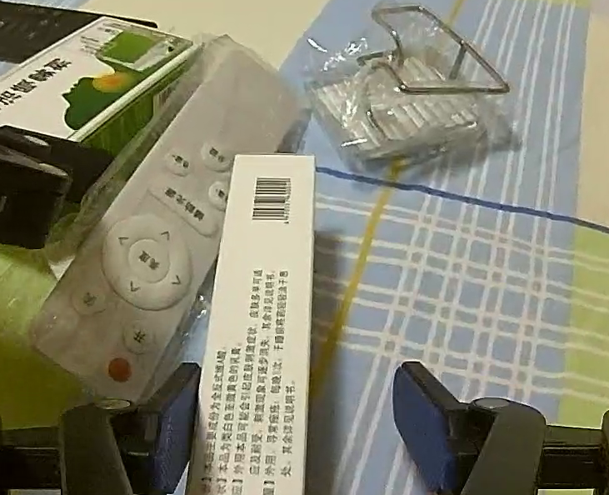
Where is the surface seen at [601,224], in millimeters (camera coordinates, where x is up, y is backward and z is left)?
(8, -221, -114)

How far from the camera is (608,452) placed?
0.078 metres

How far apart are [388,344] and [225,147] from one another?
91 millimetres

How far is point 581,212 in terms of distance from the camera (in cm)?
22.6

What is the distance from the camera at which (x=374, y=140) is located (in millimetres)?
240

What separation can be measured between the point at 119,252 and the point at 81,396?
1.85 inches

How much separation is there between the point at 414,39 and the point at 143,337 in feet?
0.552

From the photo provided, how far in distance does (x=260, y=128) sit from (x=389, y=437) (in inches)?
4.99

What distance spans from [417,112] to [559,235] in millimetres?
74

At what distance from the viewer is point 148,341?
17.9cm

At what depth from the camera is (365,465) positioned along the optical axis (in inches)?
6.64

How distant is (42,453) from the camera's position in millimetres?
86

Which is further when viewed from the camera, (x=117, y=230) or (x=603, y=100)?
(x=603, y=100)

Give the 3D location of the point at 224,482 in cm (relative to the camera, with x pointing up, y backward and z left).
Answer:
(-4.9, -12.3, 1.6)

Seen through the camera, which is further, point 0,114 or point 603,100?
point 603,100

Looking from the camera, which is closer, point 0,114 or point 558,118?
point 0,114

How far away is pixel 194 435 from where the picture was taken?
0.442 ft

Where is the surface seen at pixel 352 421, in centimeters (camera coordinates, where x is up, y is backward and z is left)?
(-5.1, -17.8, -1.4)

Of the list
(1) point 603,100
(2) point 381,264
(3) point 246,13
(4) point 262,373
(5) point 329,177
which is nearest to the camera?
(4) point 262,373

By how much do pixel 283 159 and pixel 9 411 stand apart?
0.120m

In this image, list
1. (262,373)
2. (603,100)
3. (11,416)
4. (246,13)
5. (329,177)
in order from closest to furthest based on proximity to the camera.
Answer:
1. (262,373)
2. (11,416)
3. (329,177)
4. (603,100)
5. (246,13)

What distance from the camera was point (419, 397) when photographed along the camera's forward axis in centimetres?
11.7

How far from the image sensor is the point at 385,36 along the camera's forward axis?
261 millimetres
